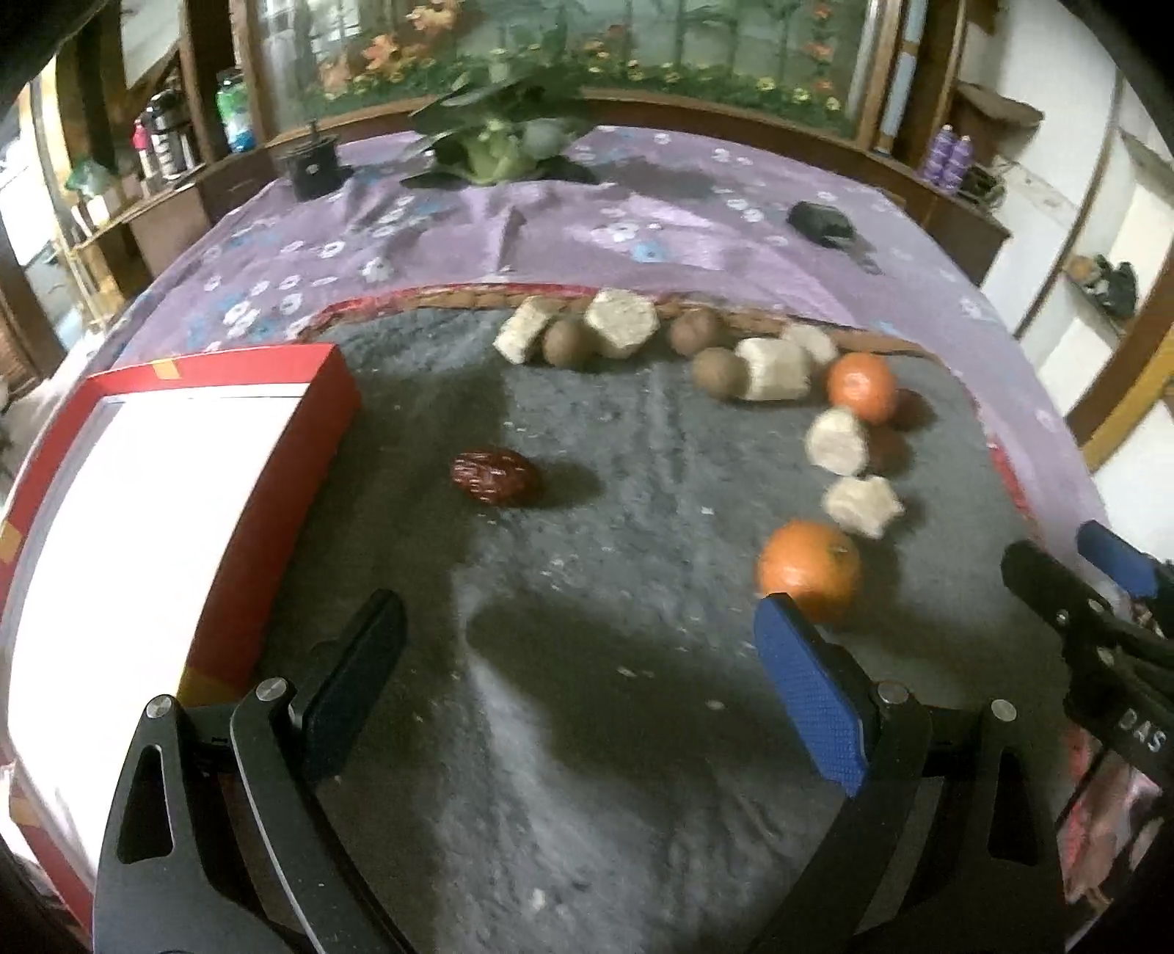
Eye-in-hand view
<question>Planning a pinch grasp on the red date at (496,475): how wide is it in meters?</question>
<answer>0.019 metres</answer>
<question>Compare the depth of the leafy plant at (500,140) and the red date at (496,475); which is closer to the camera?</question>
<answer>the red date</answer>
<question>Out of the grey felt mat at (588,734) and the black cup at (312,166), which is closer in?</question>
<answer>the grey felt mat</answer>
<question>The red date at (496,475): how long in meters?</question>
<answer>0.030 metres</answer>
